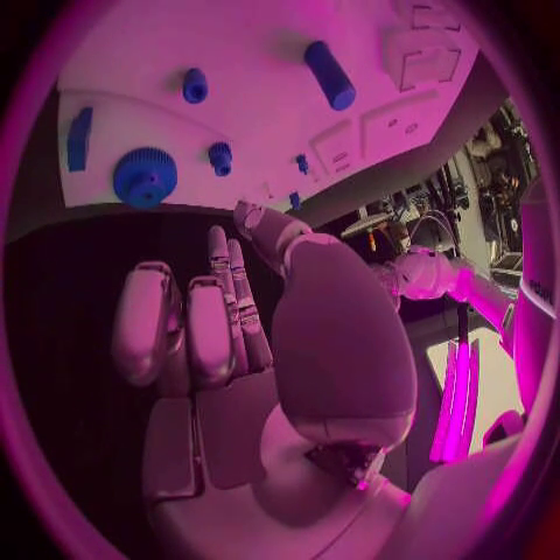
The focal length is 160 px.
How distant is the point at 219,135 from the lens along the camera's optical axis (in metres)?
0.107

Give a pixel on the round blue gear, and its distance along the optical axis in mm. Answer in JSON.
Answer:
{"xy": [144, 177], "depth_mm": 91}

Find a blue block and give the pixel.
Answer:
(78, 139)

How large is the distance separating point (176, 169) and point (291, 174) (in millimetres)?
160

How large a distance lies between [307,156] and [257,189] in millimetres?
85

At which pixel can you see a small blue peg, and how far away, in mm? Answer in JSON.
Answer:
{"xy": [219, 155], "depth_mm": 117}

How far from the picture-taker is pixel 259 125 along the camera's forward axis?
0.112 metres

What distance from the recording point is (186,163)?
12.0 cm

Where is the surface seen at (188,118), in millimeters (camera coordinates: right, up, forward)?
(-61, 90, 78)

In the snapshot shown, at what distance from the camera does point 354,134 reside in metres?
0.150

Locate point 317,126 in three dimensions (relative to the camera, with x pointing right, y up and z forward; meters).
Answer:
(0.045, 0.130, 0.134)

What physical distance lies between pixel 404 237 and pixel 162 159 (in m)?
1.793

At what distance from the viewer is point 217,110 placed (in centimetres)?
8.3

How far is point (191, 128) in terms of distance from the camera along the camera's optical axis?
88 millimetres

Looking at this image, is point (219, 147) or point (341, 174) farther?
point (341, 174)

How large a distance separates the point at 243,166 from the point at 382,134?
0.626 ft

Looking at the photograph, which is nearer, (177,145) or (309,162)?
(177,145)

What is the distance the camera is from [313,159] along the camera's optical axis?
195 millimetres

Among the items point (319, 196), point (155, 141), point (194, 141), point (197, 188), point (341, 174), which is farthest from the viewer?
point (319, 196)

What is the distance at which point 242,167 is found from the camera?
6.45 inches
